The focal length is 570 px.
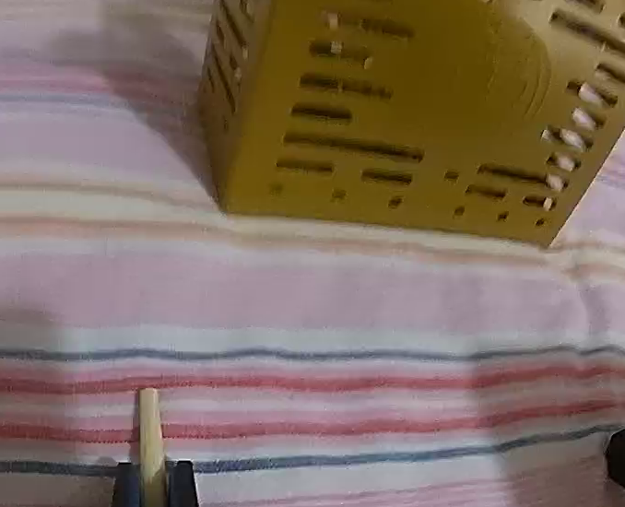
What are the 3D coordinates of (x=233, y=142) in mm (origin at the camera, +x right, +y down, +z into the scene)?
(-23, -35, 176)

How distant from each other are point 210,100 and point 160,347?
107 millimetres

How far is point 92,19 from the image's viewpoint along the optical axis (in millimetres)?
252

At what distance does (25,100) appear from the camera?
195 mm

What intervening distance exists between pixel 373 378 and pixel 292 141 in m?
0.075

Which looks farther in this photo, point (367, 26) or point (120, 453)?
point (367, 26)

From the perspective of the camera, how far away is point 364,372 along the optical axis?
0.157m

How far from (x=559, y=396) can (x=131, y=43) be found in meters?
0.228

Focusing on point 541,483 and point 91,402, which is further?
point 541,483

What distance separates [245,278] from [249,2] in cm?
8.3

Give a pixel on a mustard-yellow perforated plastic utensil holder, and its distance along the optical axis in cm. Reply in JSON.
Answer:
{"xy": [421, 68], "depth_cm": 16.6}

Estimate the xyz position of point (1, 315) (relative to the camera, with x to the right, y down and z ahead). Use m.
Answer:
(-0.080, 0.015, 0.131)

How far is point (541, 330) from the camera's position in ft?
0.648

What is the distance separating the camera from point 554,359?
0.189 m

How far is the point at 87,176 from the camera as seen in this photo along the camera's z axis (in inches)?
6.91

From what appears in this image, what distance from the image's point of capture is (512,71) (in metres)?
0.173

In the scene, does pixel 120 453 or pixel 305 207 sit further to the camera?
pixel 305 207

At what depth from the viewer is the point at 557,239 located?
24.7cm
